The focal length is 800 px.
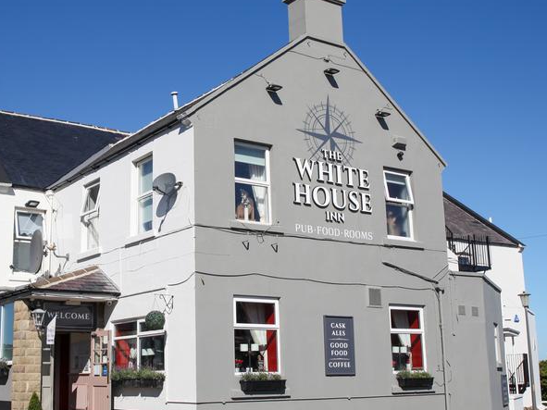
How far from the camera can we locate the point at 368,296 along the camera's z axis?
18.9 meters

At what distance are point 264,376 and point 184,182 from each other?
4237 mm

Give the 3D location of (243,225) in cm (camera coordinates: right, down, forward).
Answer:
(-62, 42, 1696)

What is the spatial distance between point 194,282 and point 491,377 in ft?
32.3

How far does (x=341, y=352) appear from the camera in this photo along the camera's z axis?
706 inches

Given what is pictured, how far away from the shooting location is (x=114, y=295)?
1847cm

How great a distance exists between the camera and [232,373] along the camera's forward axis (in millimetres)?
16049

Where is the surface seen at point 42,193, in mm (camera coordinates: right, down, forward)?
(-6879, -340, 24191)

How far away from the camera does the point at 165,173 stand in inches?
671

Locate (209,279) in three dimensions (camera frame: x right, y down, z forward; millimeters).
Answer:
(-1266, 1469, 16142)

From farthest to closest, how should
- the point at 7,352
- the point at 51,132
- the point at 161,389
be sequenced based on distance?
the point at 51,132 > the point at 7,352 > the point at 161,389

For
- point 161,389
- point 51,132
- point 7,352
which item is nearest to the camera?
point 161,389

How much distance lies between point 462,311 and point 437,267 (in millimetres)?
1422

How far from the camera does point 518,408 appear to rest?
26.8 metres

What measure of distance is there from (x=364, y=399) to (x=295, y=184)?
5061 mm

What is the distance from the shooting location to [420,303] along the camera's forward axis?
1996 cm

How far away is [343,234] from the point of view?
61.5 ft

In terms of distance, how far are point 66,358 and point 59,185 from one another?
4876 millimetres

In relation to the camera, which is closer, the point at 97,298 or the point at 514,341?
the point at 97,298

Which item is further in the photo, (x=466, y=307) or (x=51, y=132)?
(x=51, y=132)

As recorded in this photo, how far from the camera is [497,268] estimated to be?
34.9 m

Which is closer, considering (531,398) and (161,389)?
(161,389)

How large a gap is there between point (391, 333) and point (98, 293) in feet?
22.5
